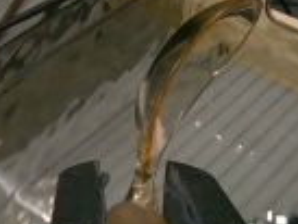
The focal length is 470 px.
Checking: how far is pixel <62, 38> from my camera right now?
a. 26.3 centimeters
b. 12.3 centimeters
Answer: a.
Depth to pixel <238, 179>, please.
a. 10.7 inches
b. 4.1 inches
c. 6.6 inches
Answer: a.
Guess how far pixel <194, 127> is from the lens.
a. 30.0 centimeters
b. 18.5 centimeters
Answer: a.
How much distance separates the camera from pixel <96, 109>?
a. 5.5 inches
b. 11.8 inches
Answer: b.
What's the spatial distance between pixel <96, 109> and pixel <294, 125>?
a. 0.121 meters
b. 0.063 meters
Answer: a.
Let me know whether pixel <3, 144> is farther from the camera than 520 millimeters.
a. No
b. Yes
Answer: a.
